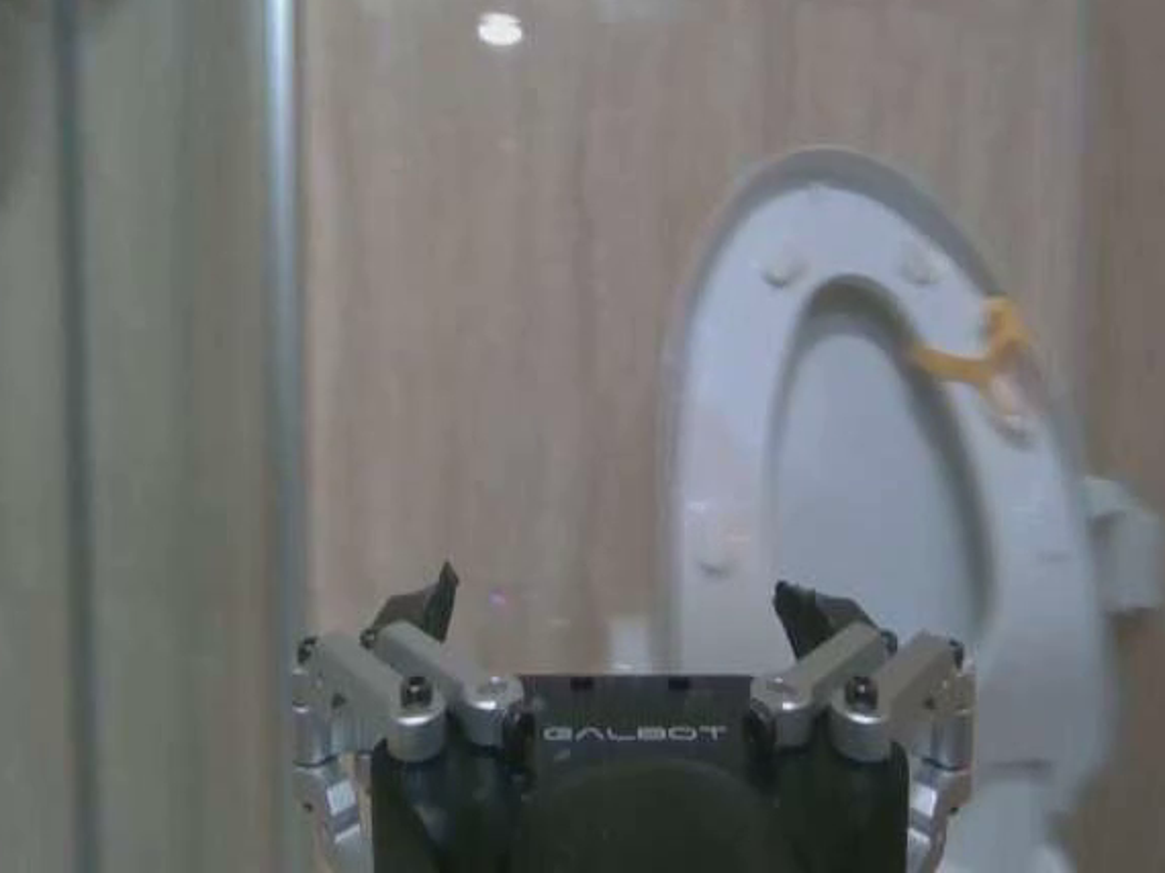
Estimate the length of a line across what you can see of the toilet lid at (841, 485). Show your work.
Physical size ≈ 35.5 cm
Opposite edges: (667, 481), (1078, 492)
Apparent size = √((1078 − 667)² + (492 − 481)²) = 411 px
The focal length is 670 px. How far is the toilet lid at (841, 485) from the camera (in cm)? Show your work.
Distance from the camera = focal length × physical size ÷ apparent size = 670 × 35.5 ÷ 411 = 57.9 cm
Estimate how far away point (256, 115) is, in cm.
78.1
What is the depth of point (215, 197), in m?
0.762
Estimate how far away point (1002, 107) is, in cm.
90.4
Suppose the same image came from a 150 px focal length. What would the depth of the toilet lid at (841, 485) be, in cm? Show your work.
Distance from the camera = focal length × physical size ÷ apparent size = 150 × 35.5 ÷ 411 = 13.0 cm
